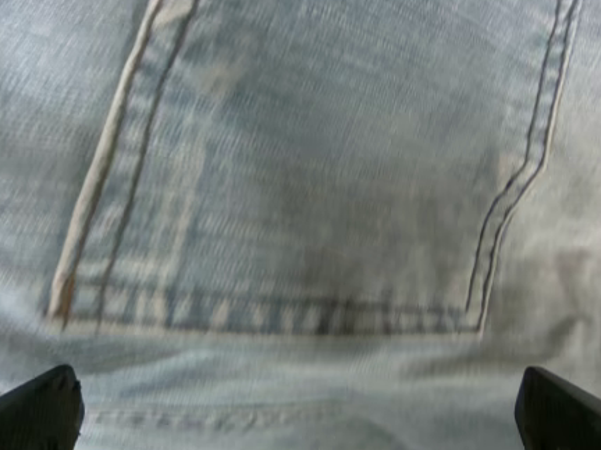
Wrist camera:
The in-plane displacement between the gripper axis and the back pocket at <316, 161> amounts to 0 in right and 1 in up.
